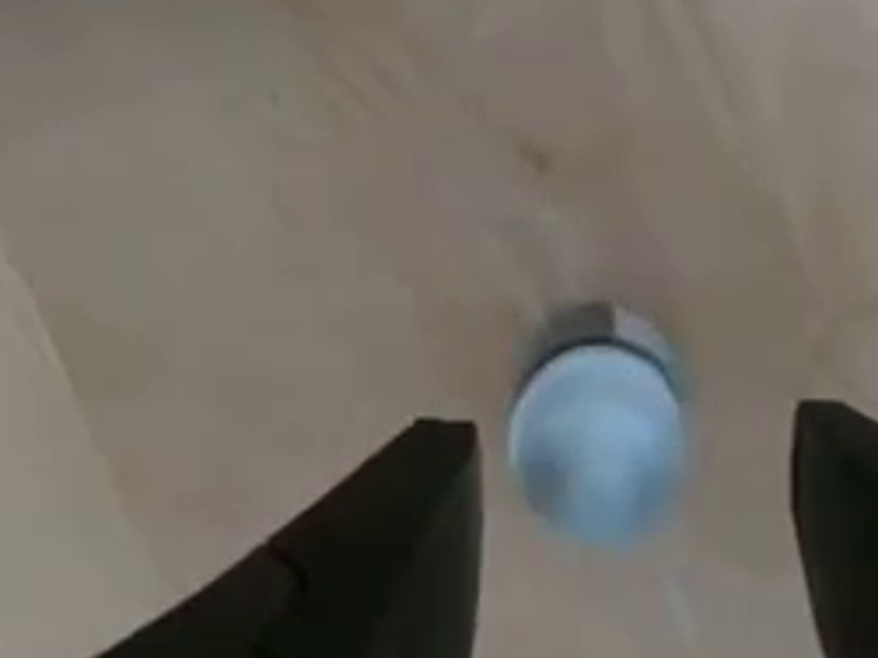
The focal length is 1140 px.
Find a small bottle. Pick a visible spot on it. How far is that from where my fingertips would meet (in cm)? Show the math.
Where the fingertips would meet: at (641, 443), depth ≈ 10.9 cm
Small bottle: at (599, 421), depth ≈ 10.7 cm
Forward = object depth - fingertip depth = 10.7 - 10.9 = -0.2 cm
Right of the fingertips ≈ -0.4 cm
Down from the fingertips ≈ -0.2 cm
Straight-line distance = sqrt(forward^2 + right^2 + down^2) = sqrt((-0.2)^2 + (-0.4)^2 + (-0.2)^2) = 0.5 cm
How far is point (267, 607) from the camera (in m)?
0.07
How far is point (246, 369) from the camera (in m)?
0.14
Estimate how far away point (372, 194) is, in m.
0.14
